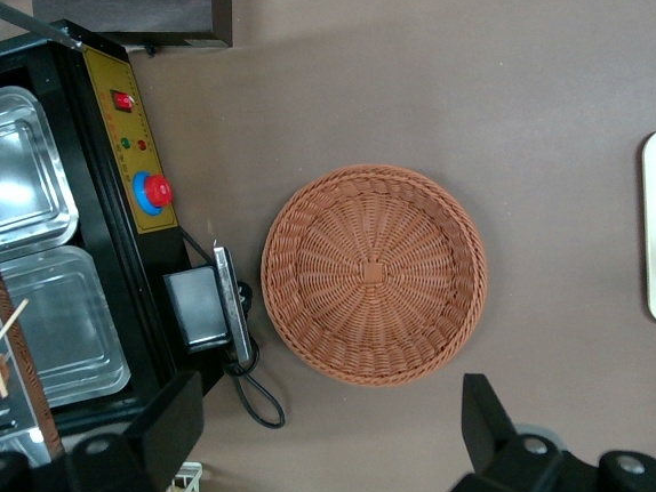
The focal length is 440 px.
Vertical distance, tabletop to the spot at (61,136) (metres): 0.14
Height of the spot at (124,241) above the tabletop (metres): 0.13
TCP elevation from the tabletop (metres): 0.46
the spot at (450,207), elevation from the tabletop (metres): 0.06
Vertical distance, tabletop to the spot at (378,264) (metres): 0.02
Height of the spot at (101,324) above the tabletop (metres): 0.11
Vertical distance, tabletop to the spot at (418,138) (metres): 0.00
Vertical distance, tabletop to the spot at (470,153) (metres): 0.00
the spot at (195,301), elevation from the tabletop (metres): 0.06
